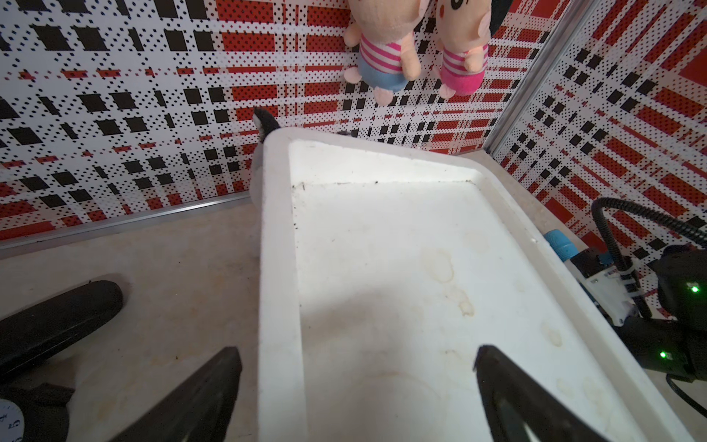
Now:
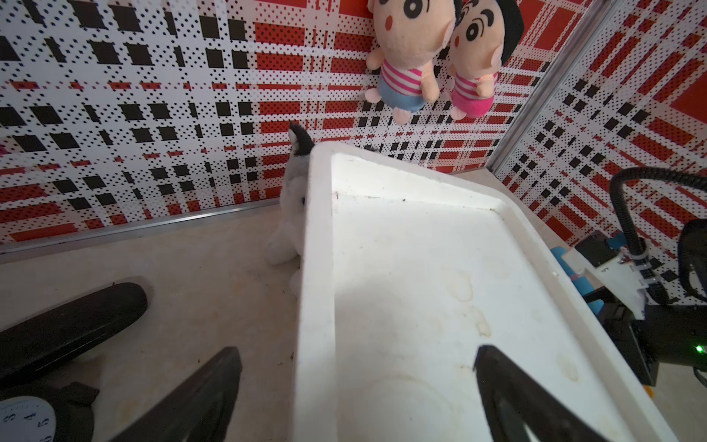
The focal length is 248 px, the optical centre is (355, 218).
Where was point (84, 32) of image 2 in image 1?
[25, 16]
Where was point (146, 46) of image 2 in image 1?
[97, 30]
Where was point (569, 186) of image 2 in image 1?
[569, 166]
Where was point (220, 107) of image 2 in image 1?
[189, 93]
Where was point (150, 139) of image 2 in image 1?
[118, 131]
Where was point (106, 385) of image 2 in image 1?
[81, 385]
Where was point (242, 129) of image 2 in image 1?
[216, 117]
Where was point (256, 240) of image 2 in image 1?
[238, 232]
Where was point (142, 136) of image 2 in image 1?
[109, 128]
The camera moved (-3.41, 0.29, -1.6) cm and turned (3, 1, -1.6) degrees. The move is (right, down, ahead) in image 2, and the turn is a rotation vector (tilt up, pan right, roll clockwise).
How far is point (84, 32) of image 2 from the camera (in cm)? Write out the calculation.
Match in image 1: (25, 16)
Lens distortion: small, but non-square pixels can throw off triangulation
Depth ≈ 25.6 cm
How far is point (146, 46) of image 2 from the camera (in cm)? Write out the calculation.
Match in image 1: (97, 30)
Lens distortion: small, but non-square pixels can throw off triangulation
Depth ≈ 28.4 cm
